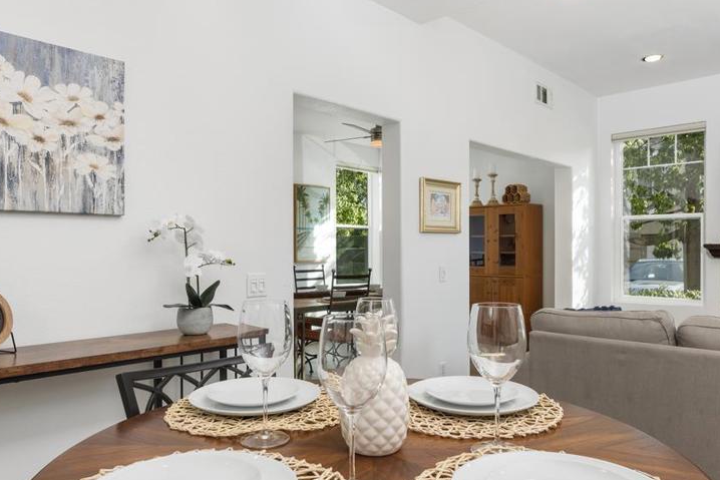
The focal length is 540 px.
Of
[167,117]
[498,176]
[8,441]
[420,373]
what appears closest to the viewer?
[8,441]

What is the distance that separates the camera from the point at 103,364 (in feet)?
5.73

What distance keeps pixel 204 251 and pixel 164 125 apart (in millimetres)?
546

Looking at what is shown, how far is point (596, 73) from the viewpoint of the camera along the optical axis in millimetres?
5077

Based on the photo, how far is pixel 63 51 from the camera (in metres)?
1.97

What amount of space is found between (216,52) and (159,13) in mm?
282

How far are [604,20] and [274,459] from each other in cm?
407

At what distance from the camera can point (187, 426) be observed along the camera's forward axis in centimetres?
113

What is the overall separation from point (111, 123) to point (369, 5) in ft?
5.90

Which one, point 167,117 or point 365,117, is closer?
point 167,117

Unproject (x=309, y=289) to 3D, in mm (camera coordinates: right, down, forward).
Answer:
(-609, 599, 6525)

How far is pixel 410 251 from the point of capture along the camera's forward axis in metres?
3.46

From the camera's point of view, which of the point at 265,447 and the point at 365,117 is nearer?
the point at 265,447

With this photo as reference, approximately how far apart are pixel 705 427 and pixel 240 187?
223 cm

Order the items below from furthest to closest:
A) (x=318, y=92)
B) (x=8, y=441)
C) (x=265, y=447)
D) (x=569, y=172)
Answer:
(x=569, y=172) > (x=318, y=92) > (x=8, y=441) > (x=265, y=447)

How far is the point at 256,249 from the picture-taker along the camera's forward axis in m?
2.59

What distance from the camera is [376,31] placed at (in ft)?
10.7

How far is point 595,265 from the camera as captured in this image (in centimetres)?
571

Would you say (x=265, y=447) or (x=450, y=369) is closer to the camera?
(x=265, y=447)

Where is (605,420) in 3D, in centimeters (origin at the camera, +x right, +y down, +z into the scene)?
(55, 41, 119)

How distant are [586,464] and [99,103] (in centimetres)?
201

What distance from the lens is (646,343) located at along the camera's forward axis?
2.31 meters

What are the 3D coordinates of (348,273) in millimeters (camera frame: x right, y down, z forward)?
(-148, 446, 7191)
